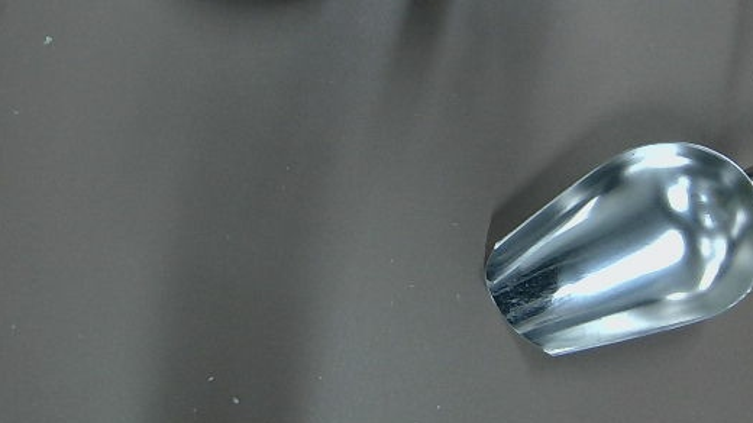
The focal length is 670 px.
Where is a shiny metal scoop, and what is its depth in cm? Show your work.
Position in the image: (658, 239)
Edge pixels: (618, 155), (662, 329)
Size in pixels = √((662 − 618)² + (329 − 155)²) = 179 px
Actual size ≈ 10.0 cm
Distance = focal length × actual size / size in pixels = 670 × 10.0 / 179 = 37.4 cm
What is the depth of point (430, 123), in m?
0.406
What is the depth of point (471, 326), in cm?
39.3
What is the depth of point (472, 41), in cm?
41.1
